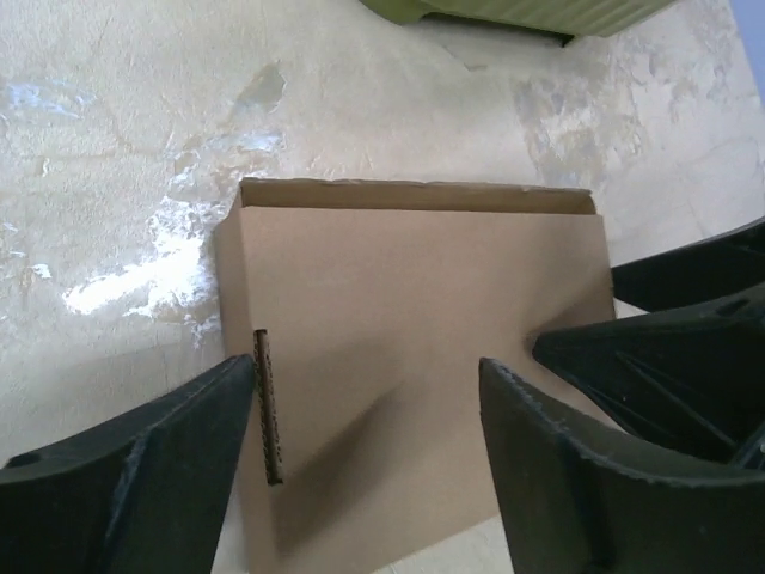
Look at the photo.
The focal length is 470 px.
Prompt: From the tips of the fingers, how far is it to the olive-green plastic bin seen at x=591, y=20? Measure in inches. Just the number.
Response: 9.7

Prompt: How far forward of the tool tip is the box seen at x=375, y=289, along the tool axis? Measure in inches. Just the number.
Response: 1.4

